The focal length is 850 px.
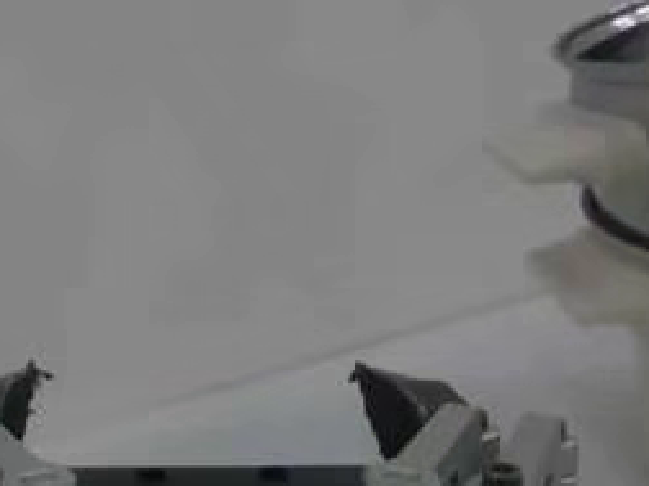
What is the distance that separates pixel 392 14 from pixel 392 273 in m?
0.203

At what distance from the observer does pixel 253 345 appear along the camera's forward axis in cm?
69.5

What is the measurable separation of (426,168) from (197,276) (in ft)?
0.647

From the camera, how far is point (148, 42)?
2.014 ft

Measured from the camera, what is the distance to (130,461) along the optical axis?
1.989 ft

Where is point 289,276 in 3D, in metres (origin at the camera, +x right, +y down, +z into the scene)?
(-0.030, 0.026, 0.685)

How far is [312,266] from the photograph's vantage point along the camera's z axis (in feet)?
2.253

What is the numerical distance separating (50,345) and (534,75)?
43.3cm

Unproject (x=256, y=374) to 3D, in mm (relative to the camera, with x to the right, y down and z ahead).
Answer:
(-57, 106, 698)

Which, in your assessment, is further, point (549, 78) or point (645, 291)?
point (549, 78)

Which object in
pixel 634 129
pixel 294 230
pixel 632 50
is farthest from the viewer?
pixel 294 230

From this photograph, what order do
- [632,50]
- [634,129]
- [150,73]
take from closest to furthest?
1. [634,129]
2. [632,50]
3. [150,73]

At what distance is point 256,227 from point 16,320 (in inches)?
8.13

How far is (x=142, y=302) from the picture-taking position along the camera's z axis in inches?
26.32

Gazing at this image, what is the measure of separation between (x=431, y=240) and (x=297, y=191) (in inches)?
4.52

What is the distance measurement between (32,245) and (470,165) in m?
0.347

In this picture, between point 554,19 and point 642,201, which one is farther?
point 554,19

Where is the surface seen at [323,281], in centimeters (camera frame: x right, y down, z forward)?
(-0.4, 3.0, 69.2)

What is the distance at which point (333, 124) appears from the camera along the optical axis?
25.93 inches

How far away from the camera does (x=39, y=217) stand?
635 millimetres

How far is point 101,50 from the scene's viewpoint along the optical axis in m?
0.608

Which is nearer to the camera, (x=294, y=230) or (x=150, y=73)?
(x=150, y=73)

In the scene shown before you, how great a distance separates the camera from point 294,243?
0.679 m
